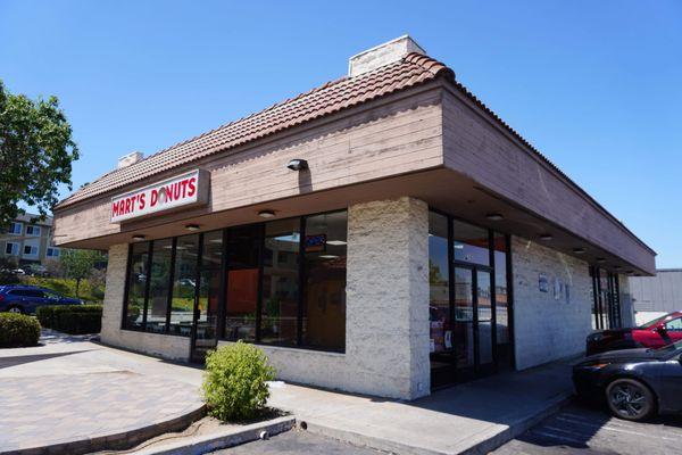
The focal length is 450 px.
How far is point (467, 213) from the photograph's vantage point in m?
9.38

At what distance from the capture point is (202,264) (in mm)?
12141

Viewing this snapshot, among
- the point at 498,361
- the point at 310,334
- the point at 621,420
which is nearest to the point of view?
the point at 621,420

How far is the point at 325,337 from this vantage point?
895cm

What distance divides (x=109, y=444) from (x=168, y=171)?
6679 millimetres

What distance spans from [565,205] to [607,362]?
13.5 ft

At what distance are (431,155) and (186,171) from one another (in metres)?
6.23

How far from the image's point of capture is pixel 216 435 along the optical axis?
17.3ft

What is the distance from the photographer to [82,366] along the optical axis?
10.6 metres

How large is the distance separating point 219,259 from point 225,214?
2.31 metres

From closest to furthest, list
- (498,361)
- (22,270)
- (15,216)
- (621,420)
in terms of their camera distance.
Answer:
1. (621,420)
2. (498,361)
3. (15,216)
4. (22,270)

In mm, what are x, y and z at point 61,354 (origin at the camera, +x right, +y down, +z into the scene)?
(-7959, 3615, 12867)

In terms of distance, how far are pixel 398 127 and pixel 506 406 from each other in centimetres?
477

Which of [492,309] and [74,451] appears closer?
[74,451]

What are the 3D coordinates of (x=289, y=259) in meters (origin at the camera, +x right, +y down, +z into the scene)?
(-1.13, 0.71, 9.84)

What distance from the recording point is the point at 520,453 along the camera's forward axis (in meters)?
5.48

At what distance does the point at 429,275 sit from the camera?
28.0ft

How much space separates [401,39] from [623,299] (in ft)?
70.9

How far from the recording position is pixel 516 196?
808 centimetres

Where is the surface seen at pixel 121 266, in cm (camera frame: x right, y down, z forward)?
(-750, 134, 1539)

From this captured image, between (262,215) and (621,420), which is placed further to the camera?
(262,215)

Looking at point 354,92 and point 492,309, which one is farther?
point 492,309

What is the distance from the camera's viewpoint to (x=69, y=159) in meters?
21.0
